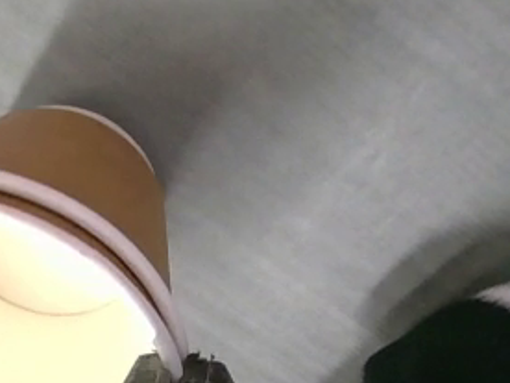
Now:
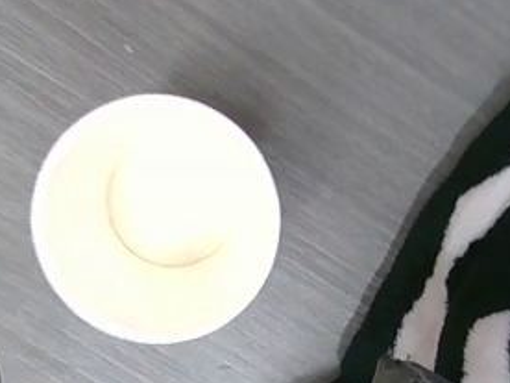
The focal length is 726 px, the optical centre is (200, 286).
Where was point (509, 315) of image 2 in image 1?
out of view
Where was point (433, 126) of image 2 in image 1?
out of view
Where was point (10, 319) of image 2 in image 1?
out of view
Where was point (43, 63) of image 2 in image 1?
out of view
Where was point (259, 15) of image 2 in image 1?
out of view
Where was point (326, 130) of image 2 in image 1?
out of view
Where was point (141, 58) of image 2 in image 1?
out of view
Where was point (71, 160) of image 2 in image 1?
out of view
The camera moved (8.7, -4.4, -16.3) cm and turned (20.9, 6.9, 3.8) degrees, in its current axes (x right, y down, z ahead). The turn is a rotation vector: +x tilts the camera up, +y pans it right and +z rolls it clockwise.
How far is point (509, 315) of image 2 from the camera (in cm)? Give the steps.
Same point in image 1: out of view, so can't triangulate
Estimated depth ≈ 27.4 cm
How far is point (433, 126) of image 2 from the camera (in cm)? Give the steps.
Same point in image 1: out of view, so can't triangulate
Estimated depth ≈ 34.9 cm
